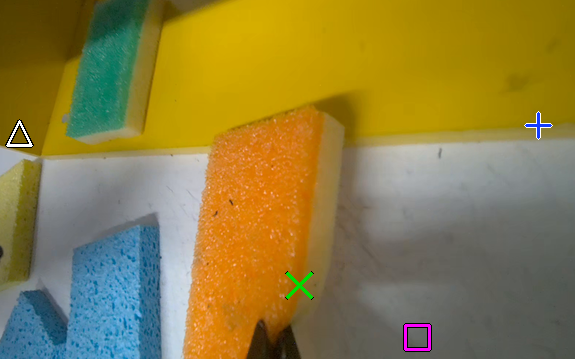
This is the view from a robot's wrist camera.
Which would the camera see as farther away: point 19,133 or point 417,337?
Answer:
point 19,133
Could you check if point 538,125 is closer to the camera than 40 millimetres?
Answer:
no
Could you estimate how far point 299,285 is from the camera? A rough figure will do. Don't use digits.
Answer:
eighty-six millimetres
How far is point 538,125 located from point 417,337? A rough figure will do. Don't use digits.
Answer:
eighty-seven millimetres
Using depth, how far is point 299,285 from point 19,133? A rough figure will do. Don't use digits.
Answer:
three hundred fifteen millimetres
